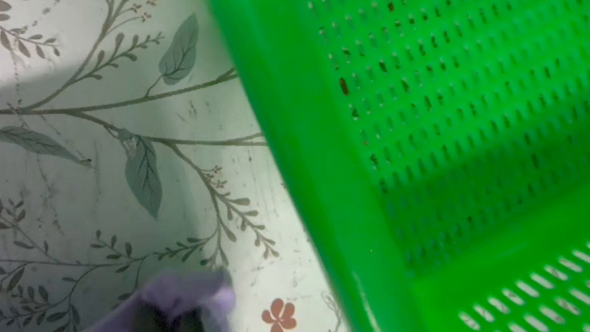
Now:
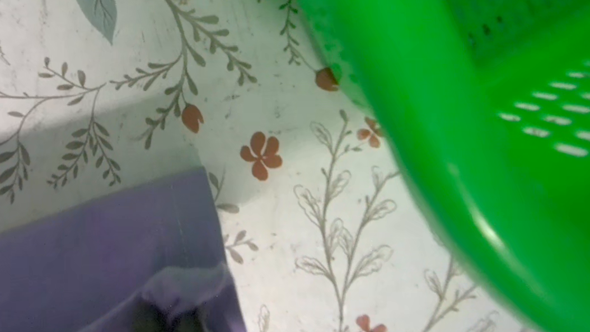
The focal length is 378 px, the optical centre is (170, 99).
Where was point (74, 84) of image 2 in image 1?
[122, 254]
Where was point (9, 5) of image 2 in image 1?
[66, 183]
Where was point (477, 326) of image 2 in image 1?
out of view
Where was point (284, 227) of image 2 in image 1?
out of view
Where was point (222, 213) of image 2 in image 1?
out of view
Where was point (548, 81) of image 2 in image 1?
[517, 282]
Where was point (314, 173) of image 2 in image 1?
out of view
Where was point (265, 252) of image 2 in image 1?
out of view
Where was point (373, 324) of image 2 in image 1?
out of view
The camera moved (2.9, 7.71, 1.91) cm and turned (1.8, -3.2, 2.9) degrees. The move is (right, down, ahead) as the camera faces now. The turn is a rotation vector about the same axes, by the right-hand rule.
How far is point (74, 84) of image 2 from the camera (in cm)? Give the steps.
In image 1: (122, 254)
Lens distortion: small, but non-square pixels can throw off triangulation
Estimated depth ≈ 15.0 cm
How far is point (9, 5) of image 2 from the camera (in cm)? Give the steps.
In image 1: (66, 183)
Lens distortion: small, but non-square pixels can throw off triangulation
Estimated depth ≈ 15.0 cm
